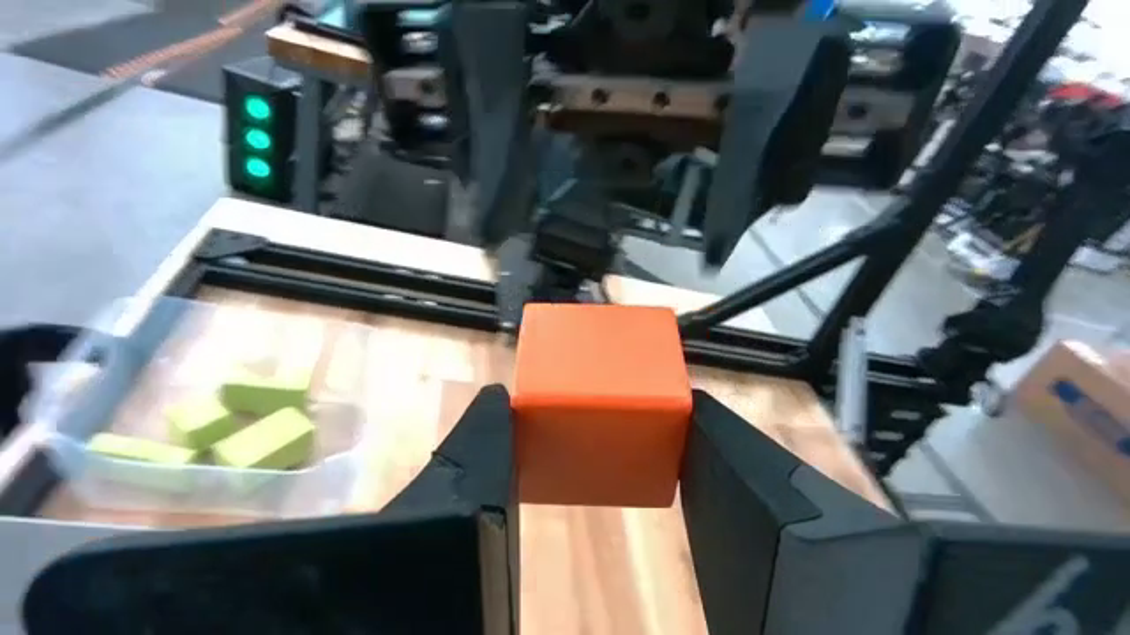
Does the width of the small red-orange cube exceed 1 centimeter? (Y/N)
Y
